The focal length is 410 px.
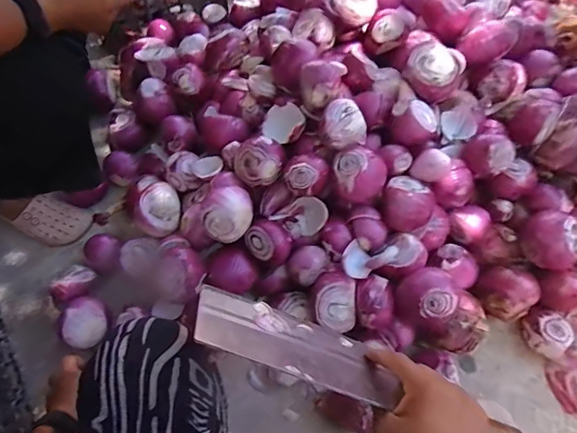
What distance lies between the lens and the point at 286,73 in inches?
30.50

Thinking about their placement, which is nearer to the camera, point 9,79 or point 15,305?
point 9,79

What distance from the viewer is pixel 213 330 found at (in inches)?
12.31

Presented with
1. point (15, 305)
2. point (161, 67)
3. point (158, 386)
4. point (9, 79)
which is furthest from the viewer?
point (161, 67)

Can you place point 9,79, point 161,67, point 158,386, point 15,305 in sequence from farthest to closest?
1. point 161,67
2. point 15,305
3. point 9,79
4. point 158,386

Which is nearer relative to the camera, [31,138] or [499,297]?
[499,297]

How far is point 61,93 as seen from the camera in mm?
809

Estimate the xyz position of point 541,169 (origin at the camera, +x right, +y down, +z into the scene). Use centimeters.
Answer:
(50.4, -9.3, 84.6)

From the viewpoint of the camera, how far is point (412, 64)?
781 millimetres

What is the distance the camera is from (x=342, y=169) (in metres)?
0.682

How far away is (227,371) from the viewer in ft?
2.252

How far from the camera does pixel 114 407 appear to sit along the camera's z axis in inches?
11.80

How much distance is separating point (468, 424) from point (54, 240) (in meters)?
0.763

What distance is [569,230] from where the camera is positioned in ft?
2.330

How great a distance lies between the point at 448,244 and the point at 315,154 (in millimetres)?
292

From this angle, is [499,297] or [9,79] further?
[499,297]

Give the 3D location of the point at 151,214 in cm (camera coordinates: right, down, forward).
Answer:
(-25.0, -0.4, 72.6)

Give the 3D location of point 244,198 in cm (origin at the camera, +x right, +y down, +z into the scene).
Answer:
(-7.1, -2.9, 65.3)

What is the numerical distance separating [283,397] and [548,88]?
0.842m

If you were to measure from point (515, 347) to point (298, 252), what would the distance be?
43.9 cm

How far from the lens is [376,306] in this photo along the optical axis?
647mm

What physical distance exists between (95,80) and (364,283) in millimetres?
737

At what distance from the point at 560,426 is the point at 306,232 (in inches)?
20.91
